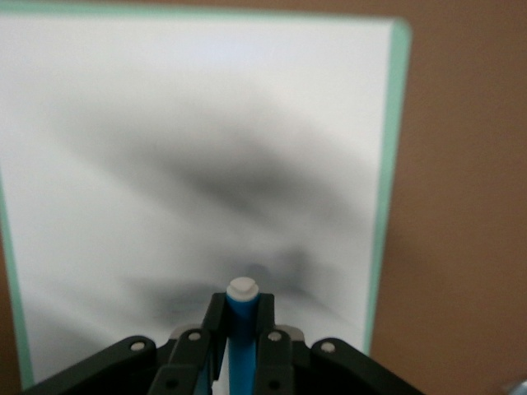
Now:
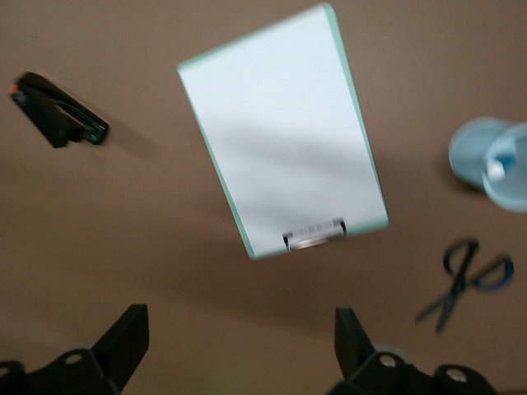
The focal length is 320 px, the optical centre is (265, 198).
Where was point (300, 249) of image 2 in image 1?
out of view
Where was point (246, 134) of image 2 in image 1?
[111, 238]
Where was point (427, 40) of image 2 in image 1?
out of view
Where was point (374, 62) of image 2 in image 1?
[439, 195]
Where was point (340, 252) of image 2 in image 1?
out of view
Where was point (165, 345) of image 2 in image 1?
out of view
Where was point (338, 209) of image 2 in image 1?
out of view
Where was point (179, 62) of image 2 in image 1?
out of view
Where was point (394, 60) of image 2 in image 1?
[478, 207]
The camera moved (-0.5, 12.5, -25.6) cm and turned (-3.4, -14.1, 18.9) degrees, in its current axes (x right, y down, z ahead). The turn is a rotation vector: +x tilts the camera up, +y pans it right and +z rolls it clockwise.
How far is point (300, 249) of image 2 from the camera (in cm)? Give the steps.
Match in image 1: out of view, so can't triangulate
Depth by eye ≈ 50.0 cm
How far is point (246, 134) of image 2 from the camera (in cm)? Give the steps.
Match in image 1: (111, 238)
Lens distortion: small
Without the rotation = (111, 238) rotated by (3.4, 14.1, -18.9) degrees = (215, 248)
Disparity in y = 248 − 134 = 114 px
Pixels from centre = 248 − 198 = 50 px
Depth = (focal length × move down − pixels from centre × move ahead) ÷ disparity = (320 × 12.5 − 50 × (-25.6)) ÷ 114 = (4000 − (-1280)) ÷ 114 = 5280 ÷ 114 = 46.3 cm
